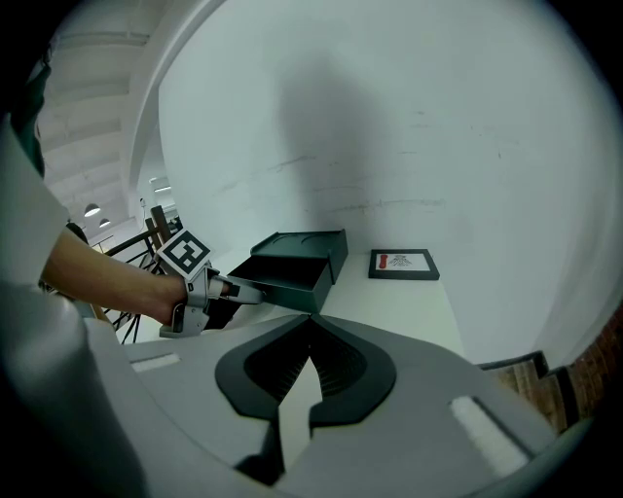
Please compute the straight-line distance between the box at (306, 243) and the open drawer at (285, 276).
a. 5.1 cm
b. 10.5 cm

b

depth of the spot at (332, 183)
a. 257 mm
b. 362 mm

b

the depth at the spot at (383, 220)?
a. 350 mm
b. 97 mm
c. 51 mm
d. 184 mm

a

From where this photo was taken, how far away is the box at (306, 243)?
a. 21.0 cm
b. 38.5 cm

b

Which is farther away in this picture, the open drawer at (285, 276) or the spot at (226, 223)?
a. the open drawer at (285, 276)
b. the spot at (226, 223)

b

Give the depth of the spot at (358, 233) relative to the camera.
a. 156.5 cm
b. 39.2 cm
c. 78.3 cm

b

